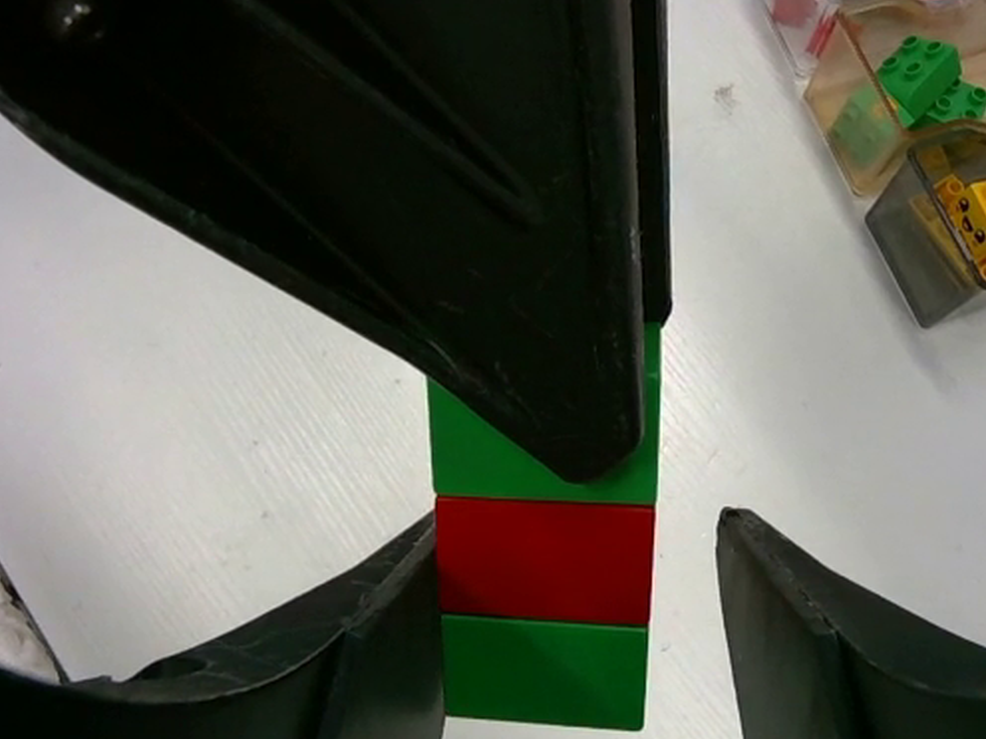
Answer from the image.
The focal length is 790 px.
Input: Reading the scene left to right like a line of text, which comes first, the green brick at (x=513, y=670) or the green lego at (x=925, y=68)?
Output: the green brick
Input: If this shot were printed on clear film and looked at from the front, would the green lego at (x=925, y=68) appear on the left or right of the red lego at (x=513, y=557)?
Output: right
Input: Moving your eyes upward from the bottom of the picture, which do you hit first: the green lego at (x=925, y=68) or the green brick at (x=513, y=670)?
Output: the green brick
Input: Under the convention that brightness falls off with distance from the lens in a depth image, which object shows up more dimly, the green lego at (x=925, y=68) or the red lego at (x=513, y=557)?
Output: the green lego
